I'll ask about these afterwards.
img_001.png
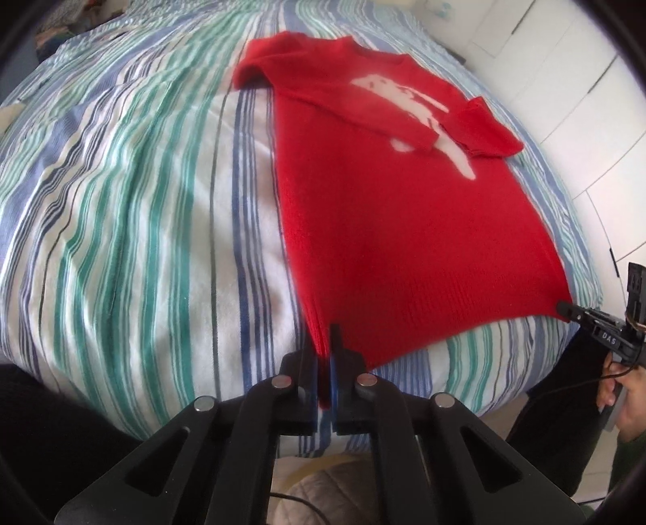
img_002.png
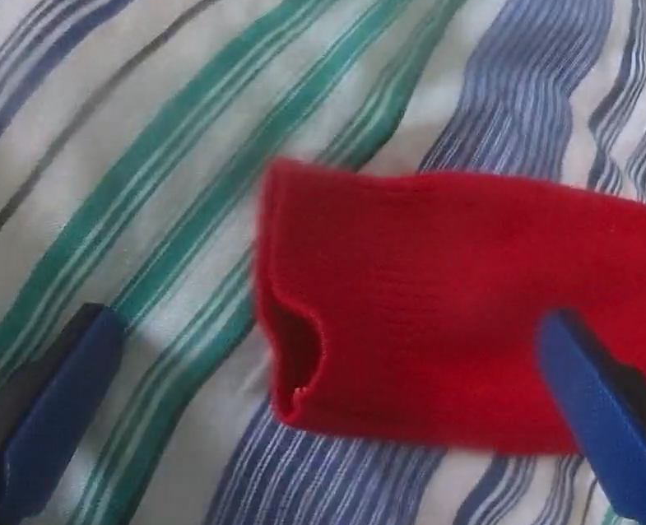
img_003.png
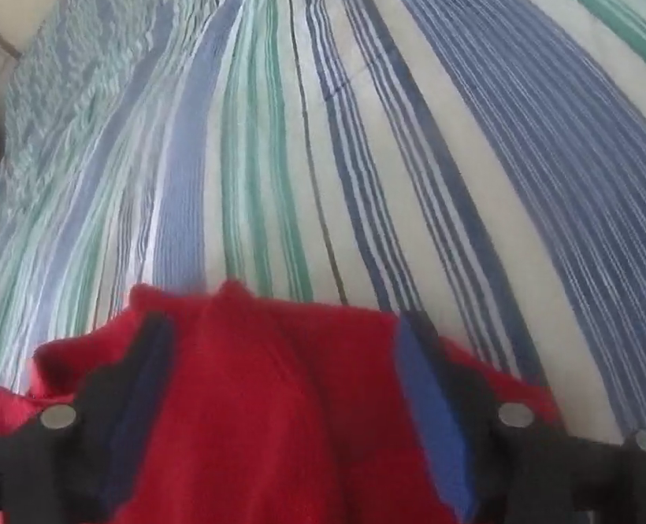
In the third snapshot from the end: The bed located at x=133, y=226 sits 12cm from the camera.
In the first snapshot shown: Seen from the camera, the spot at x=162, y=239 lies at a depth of 12cm.
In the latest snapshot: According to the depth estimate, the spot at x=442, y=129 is 19cm from the camera.
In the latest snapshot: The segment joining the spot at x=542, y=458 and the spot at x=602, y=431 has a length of 5cm.
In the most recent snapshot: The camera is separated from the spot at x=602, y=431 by 11cm.
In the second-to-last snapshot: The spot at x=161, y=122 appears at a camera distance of 10cm.
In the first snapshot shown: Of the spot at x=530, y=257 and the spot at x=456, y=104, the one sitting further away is the spot at x=456, y=104.
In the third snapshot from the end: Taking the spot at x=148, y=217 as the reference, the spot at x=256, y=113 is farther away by 6cm.
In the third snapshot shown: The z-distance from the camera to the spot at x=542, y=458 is 7cm.
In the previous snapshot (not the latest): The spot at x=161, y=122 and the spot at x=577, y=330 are 10cm apart.
